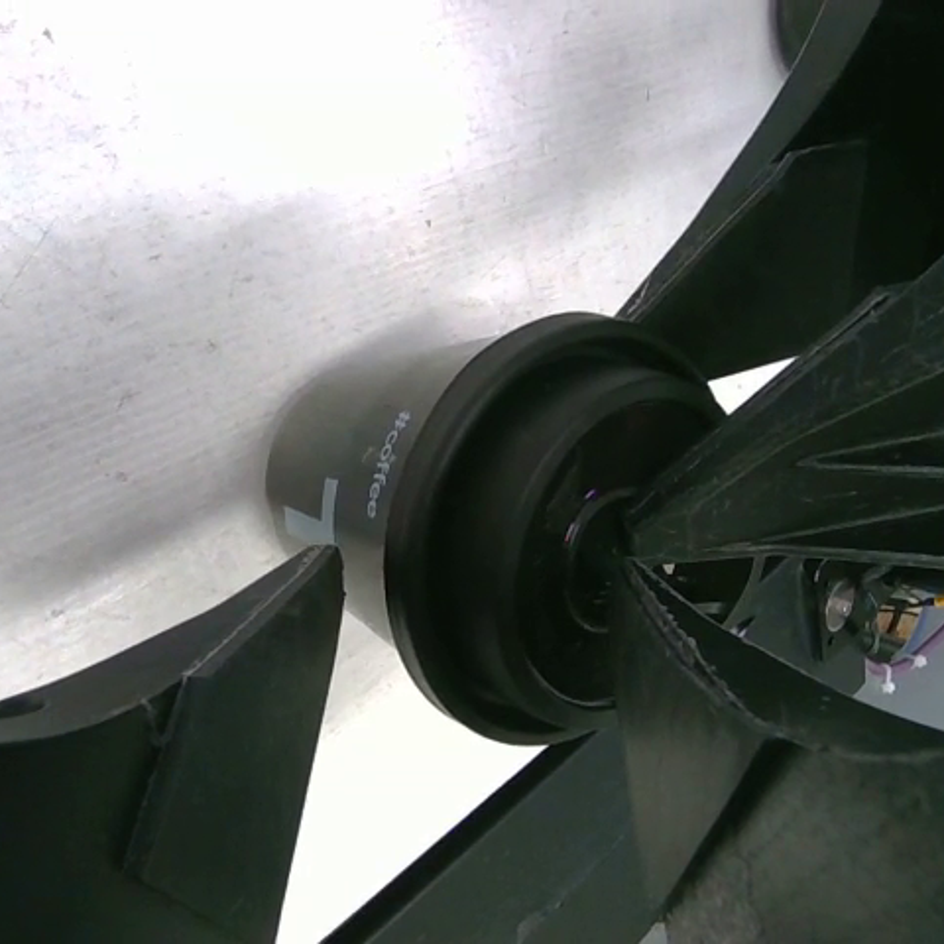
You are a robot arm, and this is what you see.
Could you work out how far sideways the hand must move to line up with the cup @ 345,465? No need to be exact. Say it as you would aloud.
Left: three centimetres
The cup @ 345,465: still ahead of the fingertips after they advance 6 centimetres in the direction they face?
No
